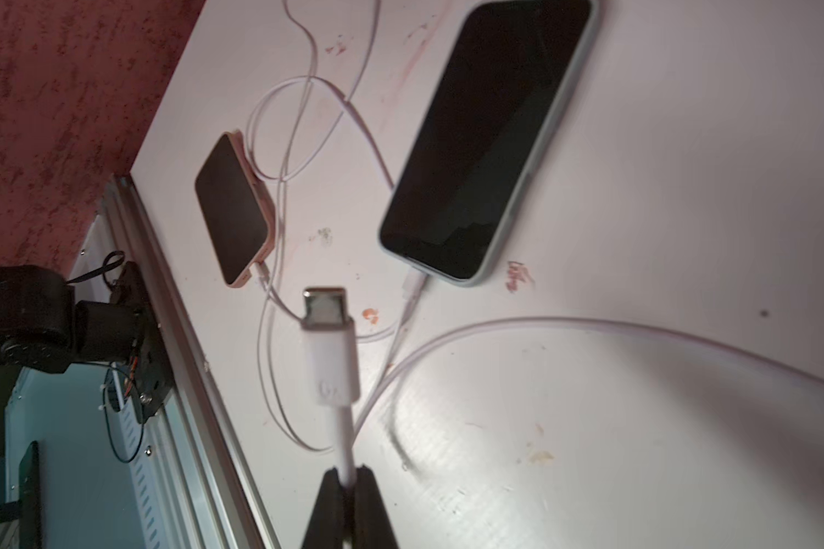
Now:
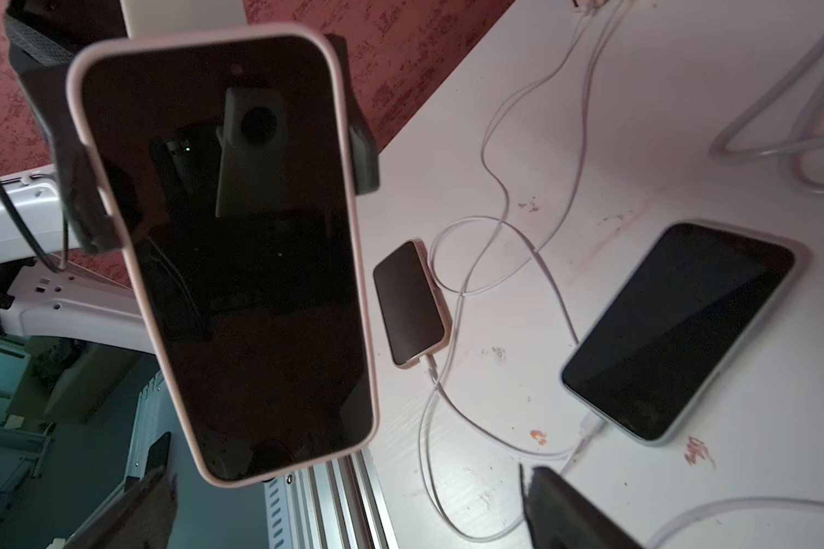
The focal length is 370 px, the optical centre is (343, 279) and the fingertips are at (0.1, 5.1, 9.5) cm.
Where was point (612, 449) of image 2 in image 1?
[439, 304]
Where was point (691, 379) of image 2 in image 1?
[503, 193]
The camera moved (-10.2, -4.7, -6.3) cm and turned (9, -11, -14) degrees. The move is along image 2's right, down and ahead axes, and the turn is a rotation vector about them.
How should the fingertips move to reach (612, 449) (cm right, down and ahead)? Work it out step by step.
Match in image 1: (439, 304)
Lens distortion: small
Without the rotation = (439, 304) rotated by (-9, 11, 14) degrees = (506, 401)
Parallax in x = 506 − 612 = -106 px
Pixels from centre = 506 − 343 = 163 px
Depth = (focal length × move right − pixels from centre × move ahead) ÷ parallax = (370 × (-10.2) − 163 × (-6.3)) ÷ (-106) = (-3774 − (-1026.9)) ÷ (-106) = -2747.1 ÷ (-106) = 25.9 cm
Right of the camera ≈ 18.9 cm
Down from the camera ≈ 11.1 cm
Offset = (right, down, depth) − fingertips = (18.9, 11.1, 25.9) − (0.1, 5.1, 9.5) = (18.8, 6.0, 16.4) cm
If I closed now, would that point be between the fingertips? no
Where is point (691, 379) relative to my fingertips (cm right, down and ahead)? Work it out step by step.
Match in image 1: (503, 193)
Lens distortion: small
Without the rotation = (503, 193) rotated by (-9, 11, 14) degrees = (603, 300)
Parallax in x = 603 − 691 = -88 px
Pixels from centre = 603 − 343 = 260 px
Depth = (focal length × move right − pixels from centre × move ahead) ÷ parallax = (370 × (-10.2) − 260 × (-6.3)) ÷ (-88) = (-3774 − (-1638)) ÷ (-88) = -2136 ÷ (-88) = 24.3 cm
Right of the camera ≈ 22.9 cm
Down from the camera ≈ 6.1 cm
Offset = (right, down, depth) − fingertips = (22.9, 6.1, 24.3) − (0.1, 5.1, 9.5) = (22.8, 1.0, 14.8) cm
If I closed now, would that point be between the fingertips? no
